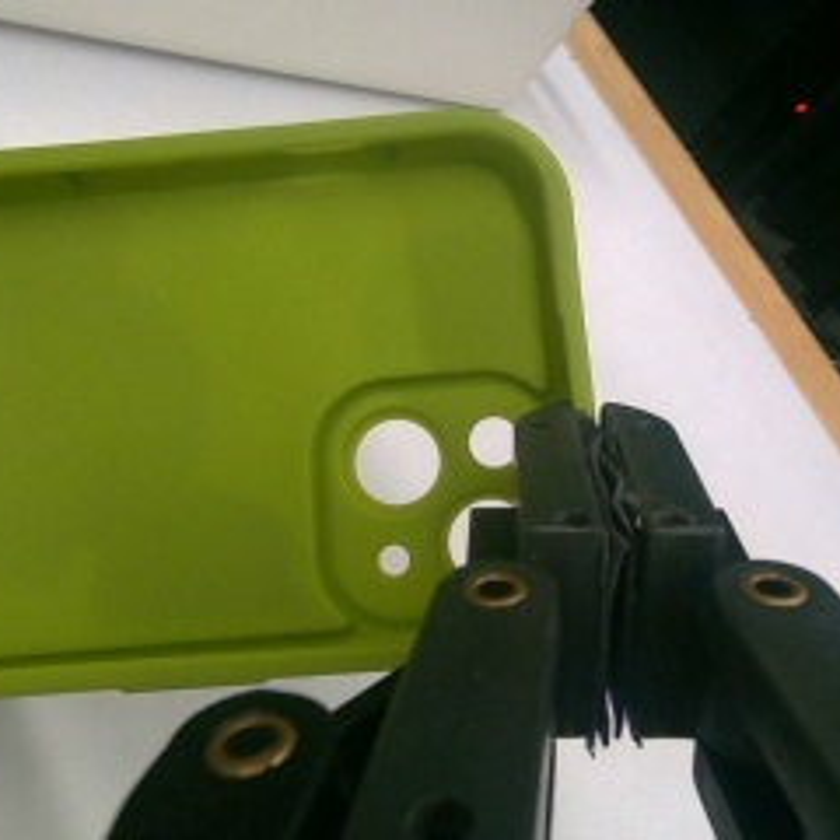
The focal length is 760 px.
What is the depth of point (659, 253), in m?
0.407
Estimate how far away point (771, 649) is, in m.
0.061
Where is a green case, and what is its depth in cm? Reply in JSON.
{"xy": [110, 330], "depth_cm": 9.5}
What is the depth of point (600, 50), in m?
0.539
